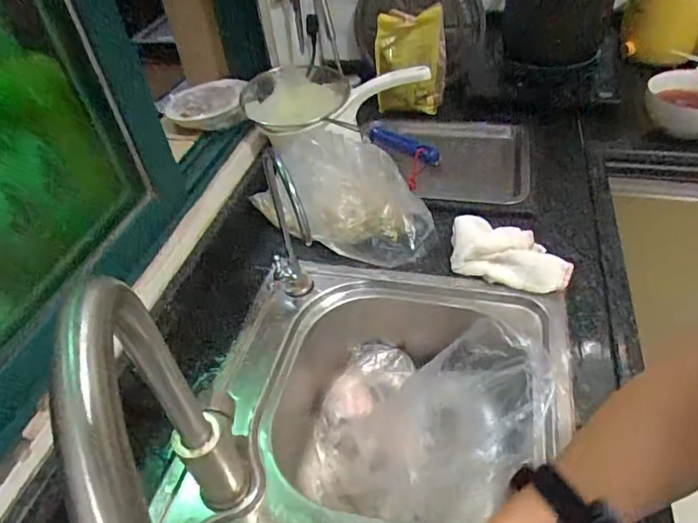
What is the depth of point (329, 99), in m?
0.72
